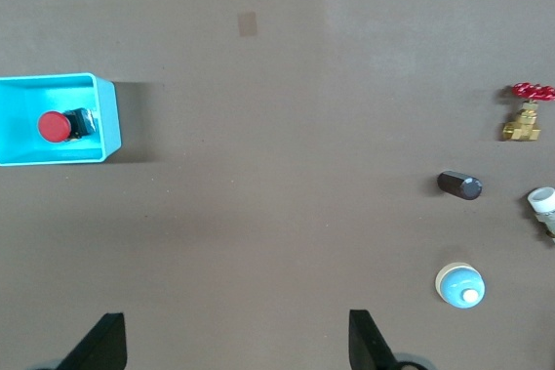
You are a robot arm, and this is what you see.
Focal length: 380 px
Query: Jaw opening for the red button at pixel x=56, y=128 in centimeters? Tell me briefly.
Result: Maybe 3.9 centimeters.
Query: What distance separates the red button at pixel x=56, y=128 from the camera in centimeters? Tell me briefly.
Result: About 45.5 centimeters.
